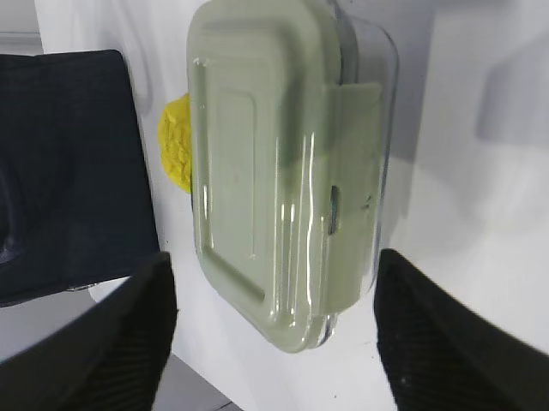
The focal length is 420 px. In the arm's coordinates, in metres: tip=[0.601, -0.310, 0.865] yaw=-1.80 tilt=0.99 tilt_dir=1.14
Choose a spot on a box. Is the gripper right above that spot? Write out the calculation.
Box: pixel (283, 171)
Going straight down, the gripper lands at: (451, 222)
Error right in the image ≈ -0.027 m
Error up in the image ≈ 0.023 m
Image right, in the arm's axes = (cos(yaw), sin(yaw)) = (cos(-1.80), sin(-1.80)) = (-0.227, -0.974)
Image up, in the arm's axes = (-sin(yaw), cos(yaw)) = (0.974, -0.227)
Move = error right × image right + error up × image up = -0.027 × (-0.227, -0.974) + 0.023 × (0.974, -0.227) = (0.029, 0.021) m
Target = tip + move = (0.601, -0.310) + (0.029, 0.021) = (0.630, -0.289) m
Distance to move = √(0.029² + 0.021²) = 0.036 m
Lined up (within 0.02 m)? 0.036 ≥ 0.02, so no
